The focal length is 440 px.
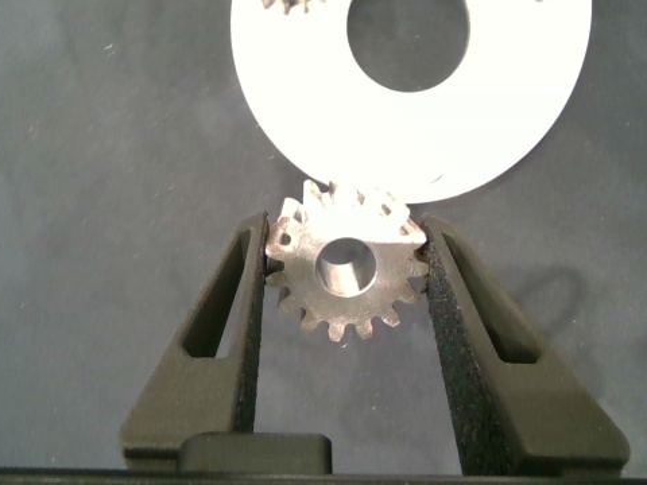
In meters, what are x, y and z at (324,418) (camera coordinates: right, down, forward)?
(0.000, 0.083, 0.207)

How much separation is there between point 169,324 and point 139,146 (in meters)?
0.080

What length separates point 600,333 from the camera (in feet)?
0.666

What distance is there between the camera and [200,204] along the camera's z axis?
0.187m

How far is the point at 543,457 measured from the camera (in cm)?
6.4

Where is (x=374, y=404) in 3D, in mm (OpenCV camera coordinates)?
(23, 76, 206)

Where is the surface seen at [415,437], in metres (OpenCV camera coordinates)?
(0.044, 0.093, 0.209)

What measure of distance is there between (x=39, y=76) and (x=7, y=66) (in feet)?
0.046

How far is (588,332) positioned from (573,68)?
0.378 feet

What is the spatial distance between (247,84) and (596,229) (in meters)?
0.161

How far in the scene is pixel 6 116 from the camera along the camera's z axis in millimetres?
178

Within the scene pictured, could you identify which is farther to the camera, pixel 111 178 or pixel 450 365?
pixel 111 178

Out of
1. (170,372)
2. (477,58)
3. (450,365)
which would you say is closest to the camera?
(170,372)

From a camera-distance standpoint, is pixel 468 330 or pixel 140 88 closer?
pixel 468 330

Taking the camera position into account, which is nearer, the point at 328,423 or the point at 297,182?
the point at 297,182

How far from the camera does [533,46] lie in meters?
0.173

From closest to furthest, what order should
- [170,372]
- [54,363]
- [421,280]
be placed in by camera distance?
[170,372] → [421,280] → [54,363]

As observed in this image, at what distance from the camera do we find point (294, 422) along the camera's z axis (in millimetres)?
207

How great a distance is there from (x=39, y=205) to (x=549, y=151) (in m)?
0.220

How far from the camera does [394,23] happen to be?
0.175 meters

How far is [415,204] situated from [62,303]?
16.4 cm

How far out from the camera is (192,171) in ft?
0.604

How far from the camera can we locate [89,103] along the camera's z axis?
0.178 meters
